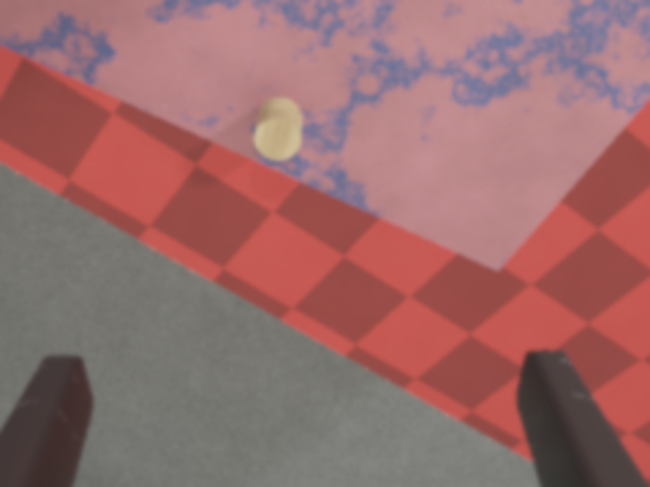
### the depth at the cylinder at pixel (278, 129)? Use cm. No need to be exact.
roughly 36 cm

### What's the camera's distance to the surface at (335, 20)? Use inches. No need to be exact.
roughly 14 in

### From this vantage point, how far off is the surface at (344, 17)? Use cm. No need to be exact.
roughly 35 cm

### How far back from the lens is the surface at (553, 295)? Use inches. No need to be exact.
roughly 18 in

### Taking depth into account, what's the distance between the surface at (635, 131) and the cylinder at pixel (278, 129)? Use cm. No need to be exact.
roughly 20 cm

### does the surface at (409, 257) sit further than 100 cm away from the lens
nope

